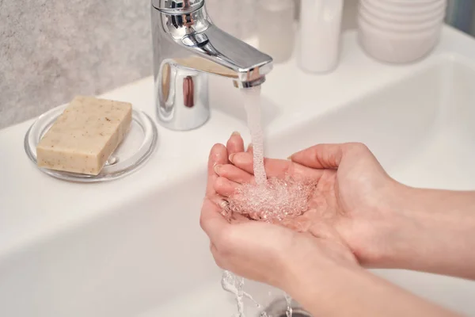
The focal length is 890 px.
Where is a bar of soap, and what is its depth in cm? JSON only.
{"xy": [85, 135], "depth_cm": 77.4}
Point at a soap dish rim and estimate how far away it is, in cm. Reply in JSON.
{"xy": [101, 176], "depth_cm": 78.3}
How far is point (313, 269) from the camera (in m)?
0.687
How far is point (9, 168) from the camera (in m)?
0.797
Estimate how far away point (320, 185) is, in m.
0.827
